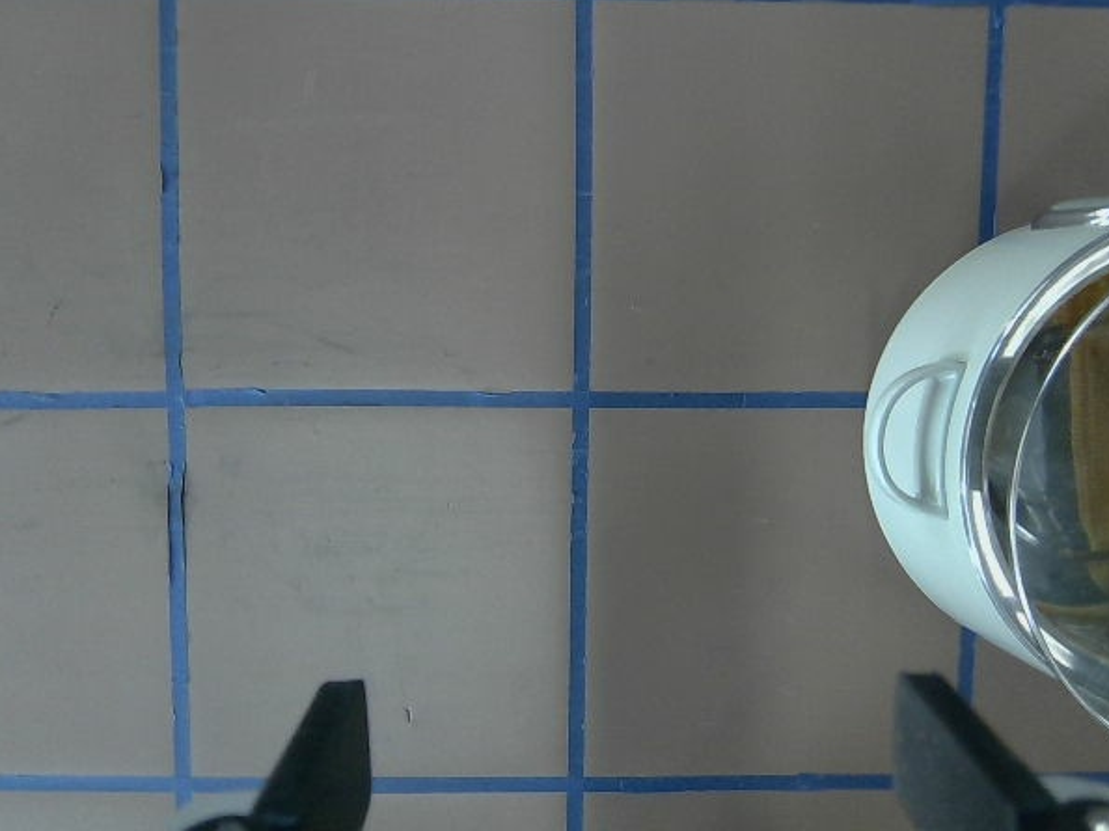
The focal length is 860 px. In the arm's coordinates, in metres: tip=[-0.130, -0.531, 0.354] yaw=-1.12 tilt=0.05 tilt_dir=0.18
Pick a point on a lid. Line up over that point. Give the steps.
Lid: at (1080, 472)
Spot straight below the gripper: (571, 446)
Error right in the image ≈ 0.287 m
Error up in the image ≈ -0.013 m
Image right, in the arm's axes = (cos(yaw), sin(yaw)) = (cos(-1.12), sin(-1.12)) = (0.436, -0.900)
Image up, in the arm's axes = (-sin(yaw), cos(yaw)) = (0.900, 0.436)
Move = error right × image right + error up × image up = 0.287 × (0.436, -0.900) + (-0.013) × (0.900, 0.436) = (0.113, -0.264) m
New position = tip + move = (-0.130, -0.531) + (0.113, -0.264) = (-0.017, -0.795) m
Length of the move = √(0.113² + (-0.264)²) = 0.287 m
Already lined up (within 0.02 m)? 0.287 ≥ 0.02, so no
